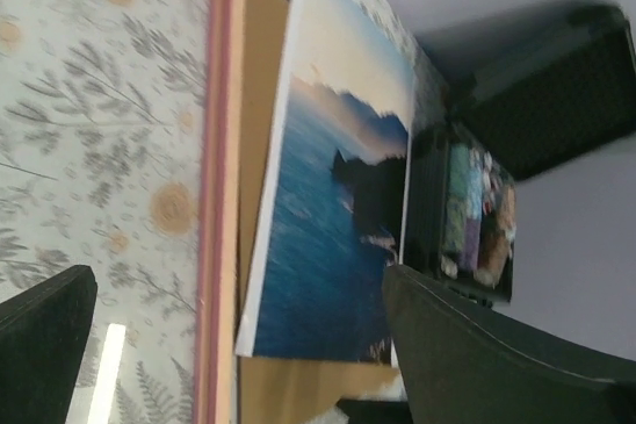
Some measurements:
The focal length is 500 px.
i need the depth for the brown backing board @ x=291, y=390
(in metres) ~0.468 m
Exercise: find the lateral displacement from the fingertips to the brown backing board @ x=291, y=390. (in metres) Right by 0.043 m
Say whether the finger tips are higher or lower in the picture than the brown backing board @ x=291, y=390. Higher
